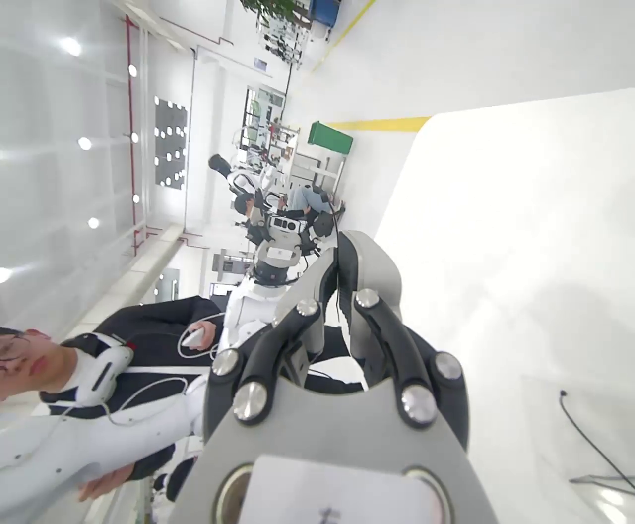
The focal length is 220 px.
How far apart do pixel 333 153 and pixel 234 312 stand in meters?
2.938

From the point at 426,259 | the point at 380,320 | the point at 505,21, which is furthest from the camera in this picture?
the point at 505,21

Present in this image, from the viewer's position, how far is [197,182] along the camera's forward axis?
5833 mm

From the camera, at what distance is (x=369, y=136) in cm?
219.0

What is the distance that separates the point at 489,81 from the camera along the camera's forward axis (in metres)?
1.122

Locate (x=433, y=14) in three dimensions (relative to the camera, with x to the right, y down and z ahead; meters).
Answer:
(0.703, -1.665, 1.600)

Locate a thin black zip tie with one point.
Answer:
(338,305)

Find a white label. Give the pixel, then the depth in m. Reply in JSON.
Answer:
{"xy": [342, 488], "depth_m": 0.044}

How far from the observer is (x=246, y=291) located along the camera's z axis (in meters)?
0.388

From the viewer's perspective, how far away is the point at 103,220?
4468 millimetres

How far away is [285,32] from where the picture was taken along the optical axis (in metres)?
4.583

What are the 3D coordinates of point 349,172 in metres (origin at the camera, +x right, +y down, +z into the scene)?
(0.145, -0.814, 2.483)

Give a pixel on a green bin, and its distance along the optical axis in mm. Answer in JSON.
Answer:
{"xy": [329, 137], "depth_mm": 2390}

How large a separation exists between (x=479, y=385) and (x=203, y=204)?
707.7cm

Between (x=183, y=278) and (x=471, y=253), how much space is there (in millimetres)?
7100

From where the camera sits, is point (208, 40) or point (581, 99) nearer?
point (581, 99)

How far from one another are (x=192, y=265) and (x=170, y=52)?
16.038ft

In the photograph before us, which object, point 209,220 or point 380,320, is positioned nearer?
point 380,320

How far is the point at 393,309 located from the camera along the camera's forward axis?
0.094m

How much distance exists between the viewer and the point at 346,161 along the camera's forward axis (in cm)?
261.3
